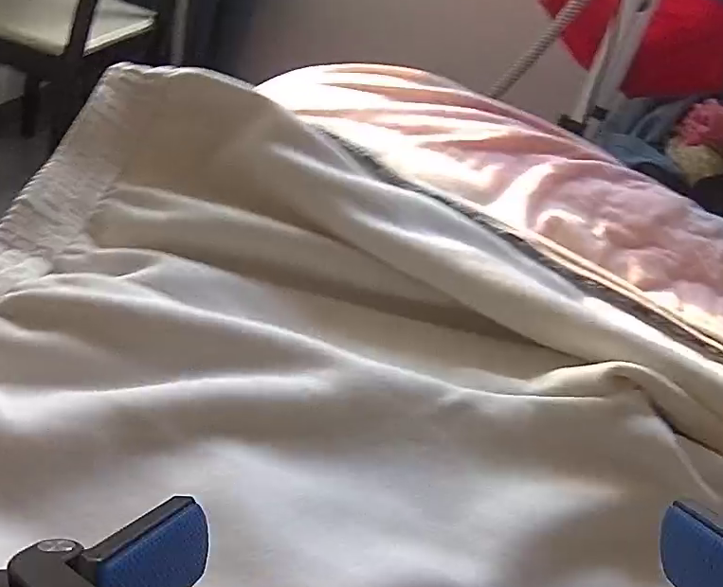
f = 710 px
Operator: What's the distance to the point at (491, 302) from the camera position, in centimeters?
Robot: I'd estimate 39.2 cm.
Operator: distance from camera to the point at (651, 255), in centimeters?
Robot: Somewhere near 61.3 cm.
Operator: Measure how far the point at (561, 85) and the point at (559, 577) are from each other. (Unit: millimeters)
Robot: The distance is about 1600 mm.
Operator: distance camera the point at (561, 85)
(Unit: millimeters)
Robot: It's 1686 mm away.
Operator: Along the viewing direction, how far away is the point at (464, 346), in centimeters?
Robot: Estimated at 38.7 cm.
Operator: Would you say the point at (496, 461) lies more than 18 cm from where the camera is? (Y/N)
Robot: Y
